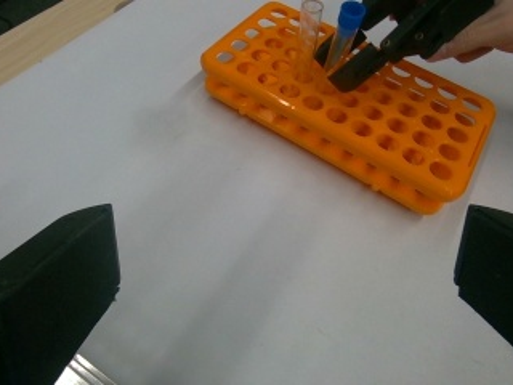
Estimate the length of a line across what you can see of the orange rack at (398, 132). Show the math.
Actual size ≈ 23.8 cm
Opposite edges: (221, 40), (473, 166)
Apparent size = √((473 − 221)² + (166 − 40)²) = 282 px
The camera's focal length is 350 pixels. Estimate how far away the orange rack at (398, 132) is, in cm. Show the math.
Depth = focal length × actual size ÷ apparent size = 350 × 23.8 ÷ 282 = 29.5 cm
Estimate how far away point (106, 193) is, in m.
0.285
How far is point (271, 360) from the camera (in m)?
0.230
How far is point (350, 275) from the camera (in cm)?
26.5
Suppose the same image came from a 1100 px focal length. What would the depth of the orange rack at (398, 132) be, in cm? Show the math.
Depth = focal length × actual size ÷ apparent size = 1100 × 23.8 ÷ 282 = 92.8 cm
